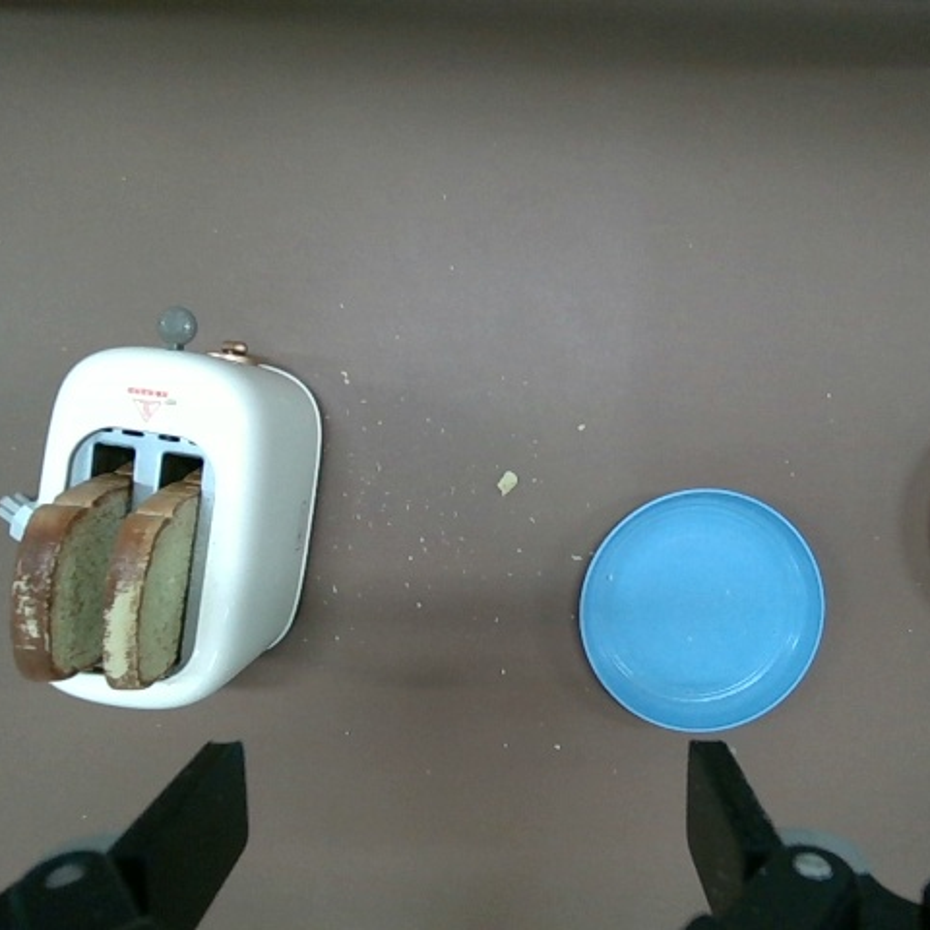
How far is the white toaster from where the fingertips are? Answer: 34.0 cm
